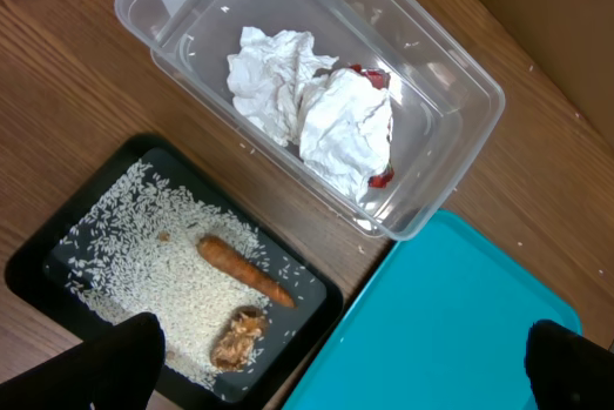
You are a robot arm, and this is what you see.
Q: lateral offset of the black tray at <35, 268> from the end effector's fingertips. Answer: Best guess: 29.9 cm left.
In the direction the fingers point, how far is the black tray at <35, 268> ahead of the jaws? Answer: About 22.5 cm along the axis.
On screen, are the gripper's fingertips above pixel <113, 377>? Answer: Yes.
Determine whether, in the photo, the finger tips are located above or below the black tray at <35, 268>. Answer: In the photo, the finger tips are below the black tray at <35, 268>.
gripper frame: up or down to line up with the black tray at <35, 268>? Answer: It's down in the gripper's frame.
